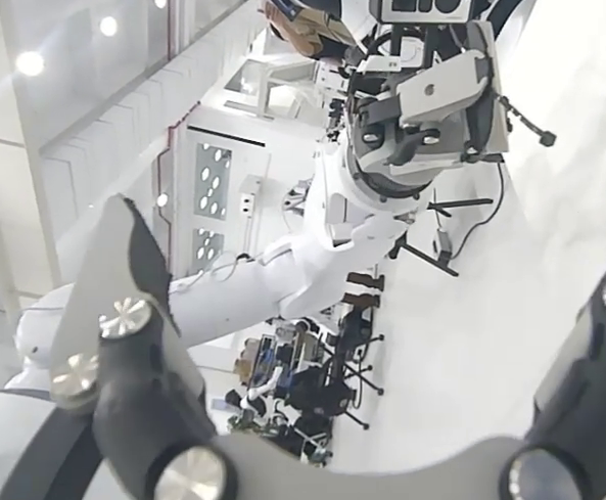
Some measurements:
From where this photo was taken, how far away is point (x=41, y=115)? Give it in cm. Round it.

Close to 450 cm.

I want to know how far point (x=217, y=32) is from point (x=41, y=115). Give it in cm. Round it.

They're about 226 cm apart.

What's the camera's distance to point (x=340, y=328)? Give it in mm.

I'd estimate 4664 mm.

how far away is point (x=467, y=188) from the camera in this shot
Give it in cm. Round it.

268 cm.

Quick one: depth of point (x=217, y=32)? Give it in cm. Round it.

Approximately 562 cm.

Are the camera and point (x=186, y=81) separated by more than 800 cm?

no

